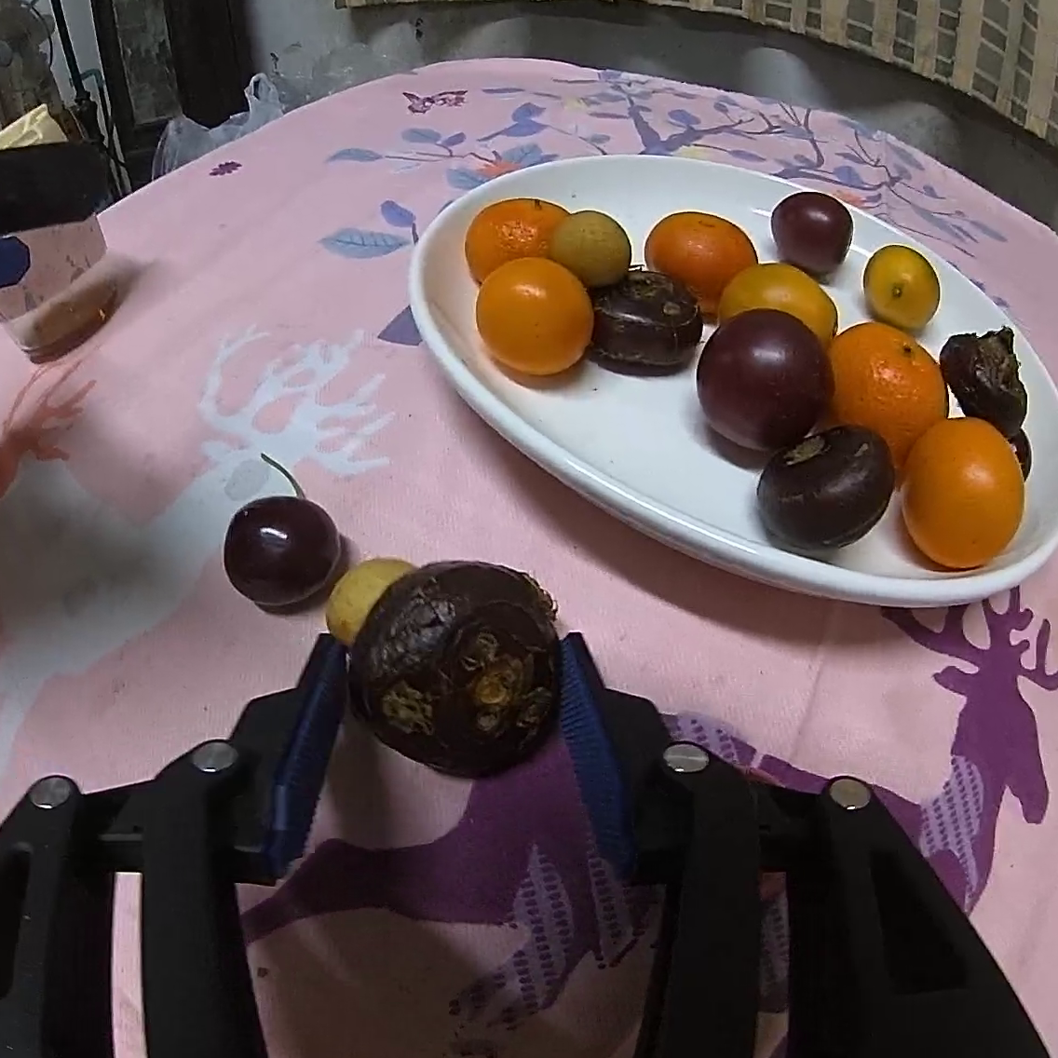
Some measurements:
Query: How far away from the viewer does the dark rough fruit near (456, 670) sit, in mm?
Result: 102 mm
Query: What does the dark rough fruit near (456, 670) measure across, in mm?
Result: 42 mm
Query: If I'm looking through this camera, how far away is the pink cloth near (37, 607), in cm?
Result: 14.8 cm
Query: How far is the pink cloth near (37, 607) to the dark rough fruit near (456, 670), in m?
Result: 0.143 m
